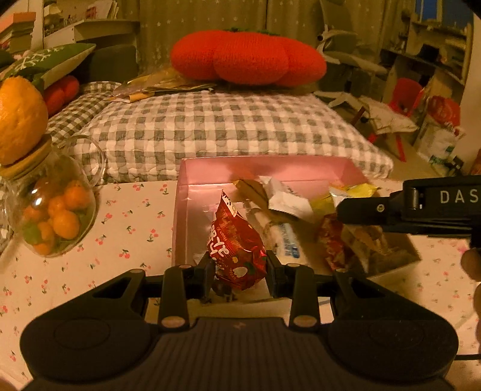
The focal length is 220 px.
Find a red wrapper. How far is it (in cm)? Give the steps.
Pixel: (234, 244)
Opposite edges: (207, 249), (256, 232)
Apparent size = √((256 - 207)² + (249 - 232)²) = 52 px
True size ≈ 3.4 cm
Depth = focal length · true size / apparent size = 220 · 3.4 / 52 = 14.4 cm
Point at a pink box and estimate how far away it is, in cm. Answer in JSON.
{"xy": [309, 175], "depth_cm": 33.0}
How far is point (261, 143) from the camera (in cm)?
32.4
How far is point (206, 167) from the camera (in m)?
0.30
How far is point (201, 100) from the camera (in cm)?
37.8
